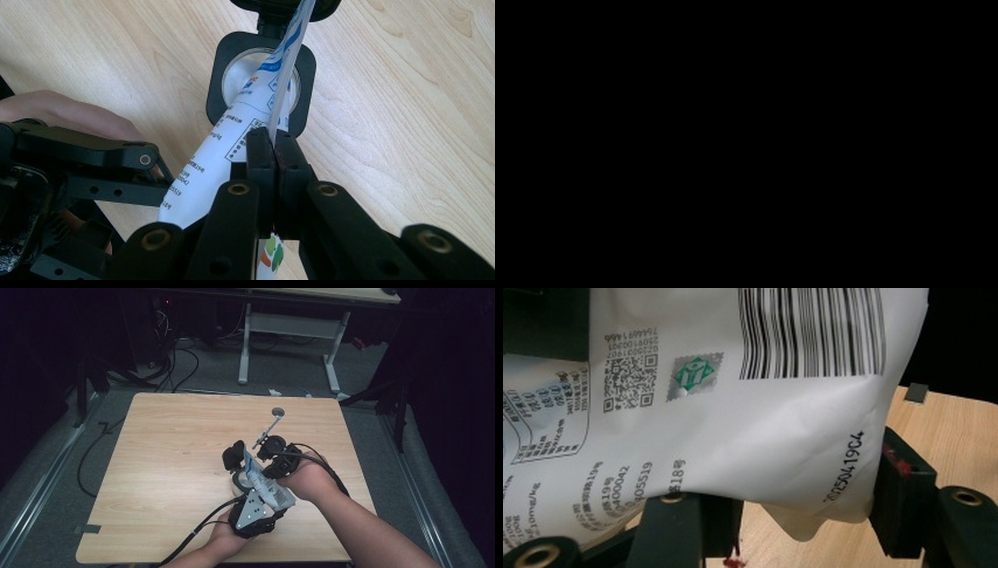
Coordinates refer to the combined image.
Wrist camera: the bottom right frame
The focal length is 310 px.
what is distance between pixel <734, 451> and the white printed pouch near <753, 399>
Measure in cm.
1.3 cm.
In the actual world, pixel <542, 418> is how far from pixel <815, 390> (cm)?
7.0 cm.
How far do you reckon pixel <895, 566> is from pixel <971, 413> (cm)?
22.9 cm.
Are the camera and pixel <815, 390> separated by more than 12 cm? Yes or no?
No.
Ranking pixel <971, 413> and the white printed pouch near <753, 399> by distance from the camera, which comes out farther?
Pixel <971, 413>.
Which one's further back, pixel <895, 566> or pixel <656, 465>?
Pixel <895, 566>.
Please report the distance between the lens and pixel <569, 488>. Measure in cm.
7.6 cm.
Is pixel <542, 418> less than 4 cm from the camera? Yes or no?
No.
